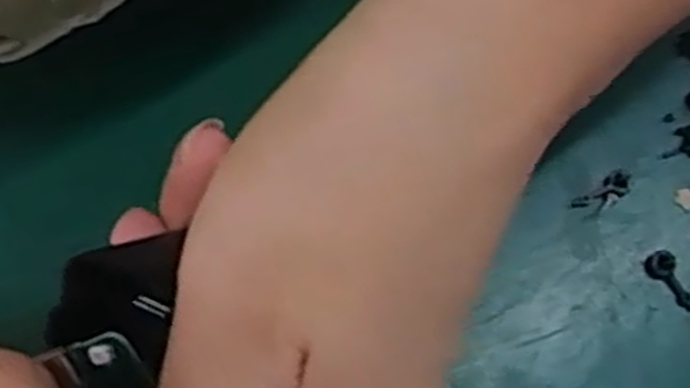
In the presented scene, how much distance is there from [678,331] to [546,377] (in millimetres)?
38

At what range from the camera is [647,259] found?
24.6 centimetres

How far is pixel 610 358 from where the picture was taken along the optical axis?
0.242 metres

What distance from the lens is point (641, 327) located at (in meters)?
0.243

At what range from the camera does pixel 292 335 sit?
13.3 centimetres

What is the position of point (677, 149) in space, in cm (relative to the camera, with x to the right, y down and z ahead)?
(9.4, -1.2, 25.9)

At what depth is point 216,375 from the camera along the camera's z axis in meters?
0.140

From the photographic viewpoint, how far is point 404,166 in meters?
0.134

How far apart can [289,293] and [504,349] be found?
12.2 cm

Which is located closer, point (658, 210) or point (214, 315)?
point (214, 315)

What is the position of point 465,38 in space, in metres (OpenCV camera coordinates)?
(0.019, -0.024, 0.142)

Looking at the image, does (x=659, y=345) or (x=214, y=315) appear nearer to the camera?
(x=214, y=315)

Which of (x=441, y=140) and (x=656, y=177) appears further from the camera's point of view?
(x=656, y=177)

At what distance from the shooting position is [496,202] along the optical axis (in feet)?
0.486

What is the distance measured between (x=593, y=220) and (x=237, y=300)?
0.143 meters

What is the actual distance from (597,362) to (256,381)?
0.132 metres

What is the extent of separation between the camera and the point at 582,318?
0.800 feet

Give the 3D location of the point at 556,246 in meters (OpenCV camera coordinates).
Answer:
(0.057, 0.014, 0.249)

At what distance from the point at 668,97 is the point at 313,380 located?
168 mm

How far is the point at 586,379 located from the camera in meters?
0.240

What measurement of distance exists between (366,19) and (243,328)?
0.050 m
